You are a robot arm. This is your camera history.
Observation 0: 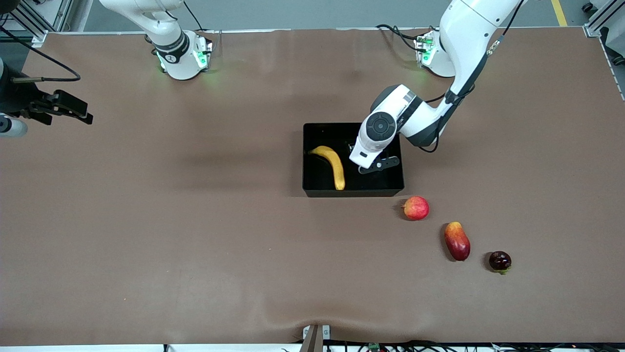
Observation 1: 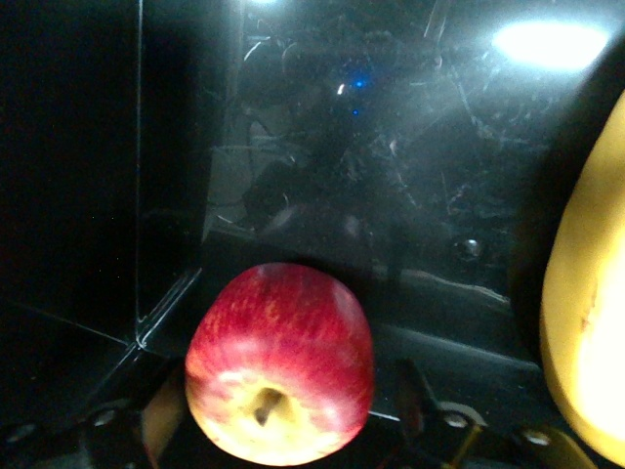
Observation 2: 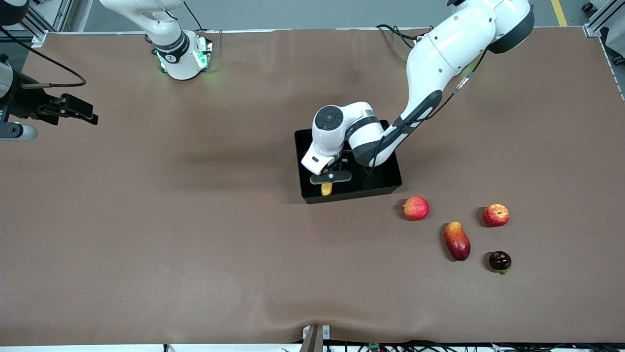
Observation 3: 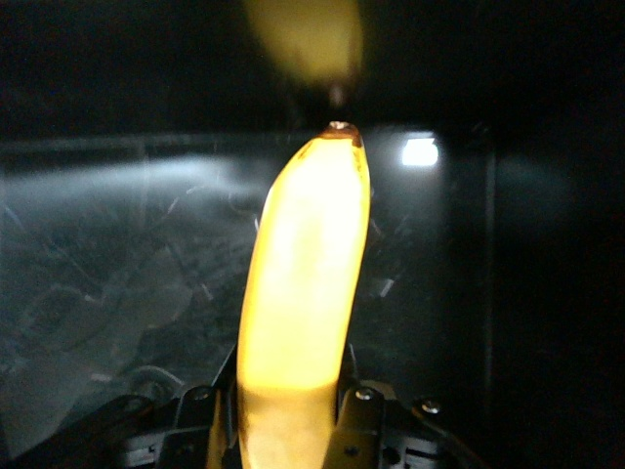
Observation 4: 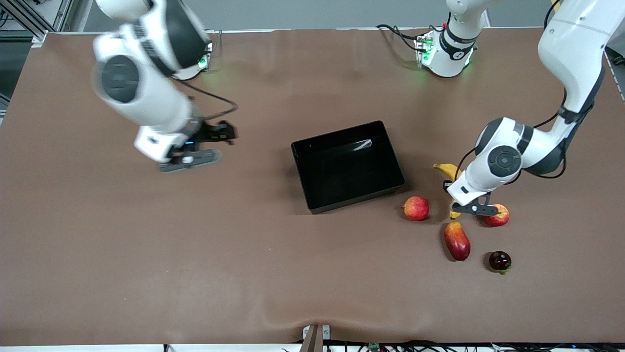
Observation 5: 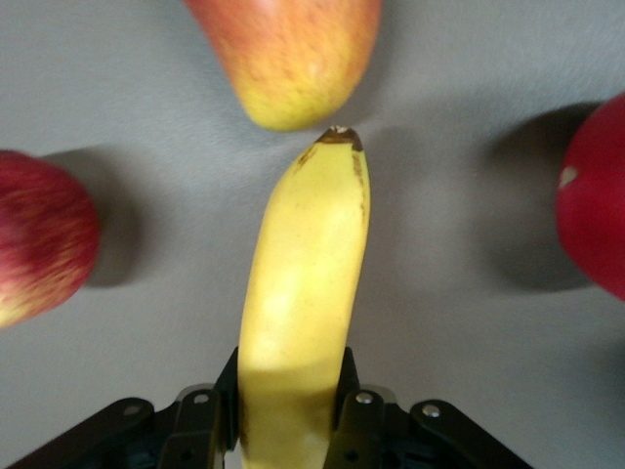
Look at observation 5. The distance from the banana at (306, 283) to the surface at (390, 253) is 7.0cm.
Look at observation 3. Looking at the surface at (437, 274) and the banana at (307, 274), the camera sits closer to the banana at (307, 274).
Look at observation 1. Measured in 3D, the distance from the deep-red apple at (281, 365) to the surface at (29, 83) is 11.2cm.
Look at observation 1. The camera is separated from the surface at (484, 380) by 18.9cm.
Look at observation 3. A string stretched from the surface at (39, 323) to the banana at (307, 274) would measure 13.6cm.
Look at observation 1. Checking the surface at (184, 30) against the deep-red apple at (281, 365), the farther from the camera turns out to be the surface at (184, 30).
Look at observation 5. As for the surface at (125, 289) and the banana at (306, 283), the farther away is the surface at (125, 289).
